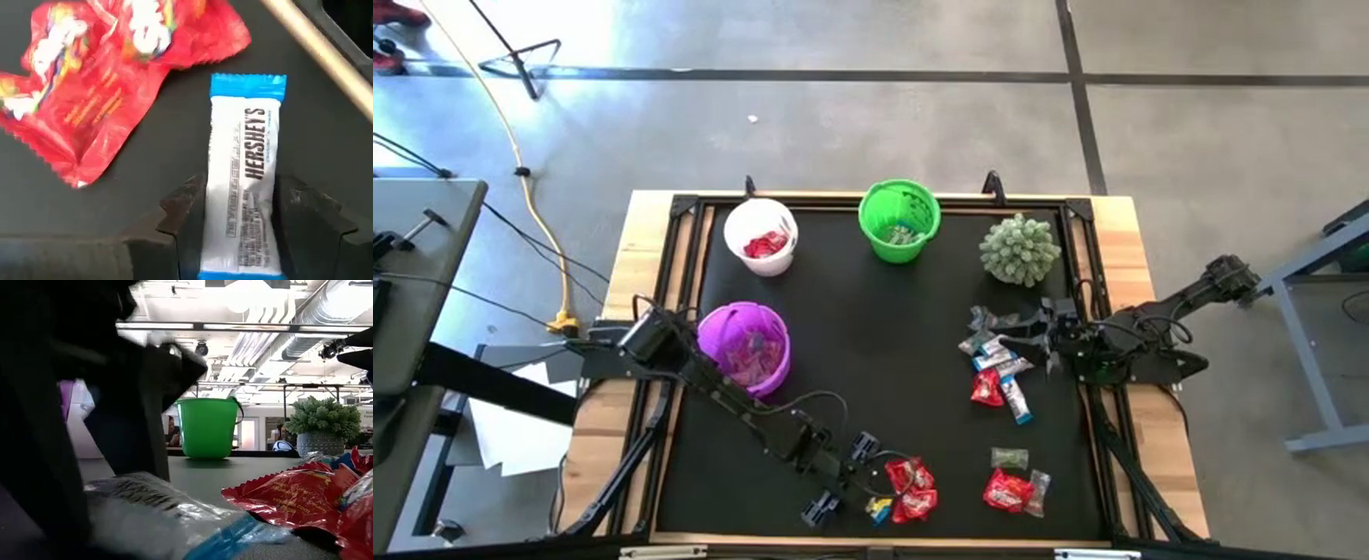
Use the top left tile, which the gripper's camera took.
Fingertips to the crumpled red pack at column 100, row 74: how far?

The straight-line distance between the gripper tips and the crumpled red pack at column 100, row 74 is 85 millimeters.

